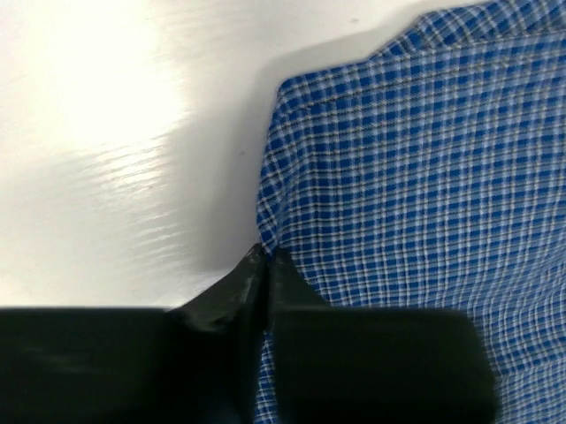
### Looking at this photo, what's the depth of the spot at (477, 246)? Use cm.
15.6 centimeters

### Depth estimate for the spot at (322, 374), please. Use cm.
3.0 centimeters

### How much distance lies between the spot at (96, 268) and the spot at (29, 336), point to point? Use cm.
12.3 centimeters

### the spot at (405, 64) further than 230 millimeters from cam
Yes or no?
No

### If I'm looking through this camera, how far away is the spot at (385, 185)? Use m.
0.145 meters

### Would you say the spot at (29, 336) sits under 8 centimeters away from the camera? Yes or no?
Yes

